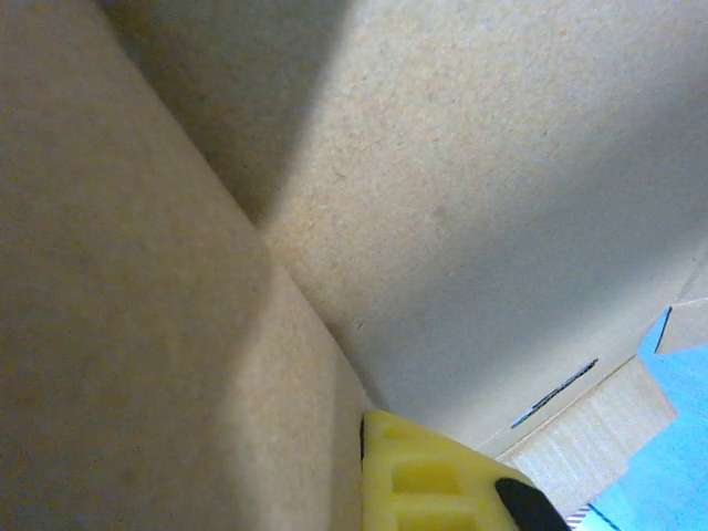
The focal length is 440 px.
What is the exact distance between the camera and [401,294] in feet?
0.31

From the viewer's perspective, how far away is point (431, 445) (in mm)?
76

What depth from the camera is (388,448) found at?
0.249 feet

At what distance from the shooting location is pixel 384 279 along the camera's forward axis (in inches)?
3.38

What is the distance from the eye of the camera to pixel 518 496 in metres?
0.06

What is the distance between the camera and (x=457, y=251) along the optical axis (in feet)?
0.30

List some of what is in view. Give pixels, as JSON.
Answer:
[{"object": "cardboard wall", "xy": [144, 310]}]
